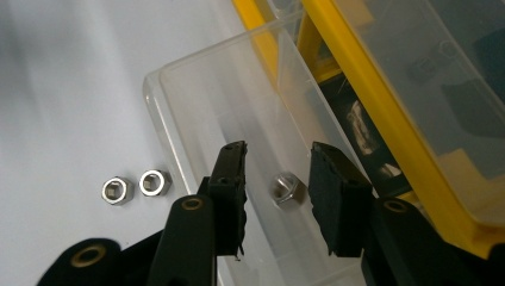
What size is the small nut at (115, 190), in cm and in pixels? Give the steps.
Actual span ≈ 2.4 cm
Opposite edges: (103, 190), (132, 190)
Span in the image = 132 − 103 = 29 px
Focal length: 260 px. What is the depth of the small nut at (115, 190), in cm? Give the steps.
Depth = focal length × actual span / span in the image = 260 × 2.4 / 29 = 21.5 cm
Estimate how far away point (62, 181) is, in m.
0.225
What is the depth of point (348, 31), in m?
0.114
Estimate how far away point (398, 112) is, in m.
0.107
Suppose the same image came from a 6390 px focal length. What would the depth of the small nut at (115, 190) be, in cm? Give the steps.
Depth = focal length × actual span / span in the image = 6390 × 2.4 / 29 = 528.8 cm
